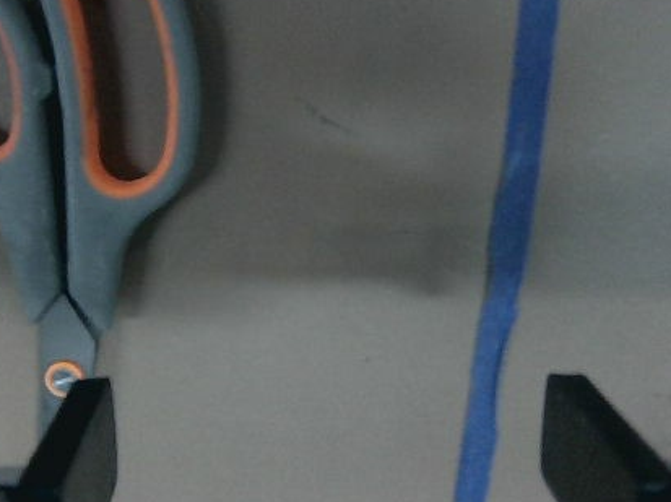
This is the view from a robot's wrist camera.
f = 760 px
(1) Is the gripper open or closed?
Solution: The gripper is open.
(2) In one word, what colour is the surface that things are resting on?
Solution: Grey
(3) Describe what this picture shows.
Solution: A pair of grey and orange scissors lies on a plain grey surface to the left of a long blue strip, with two dark gripper fingers at the bottom corners.
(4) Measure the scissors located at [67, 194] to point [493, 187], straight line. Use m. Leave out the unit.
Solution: 0.118
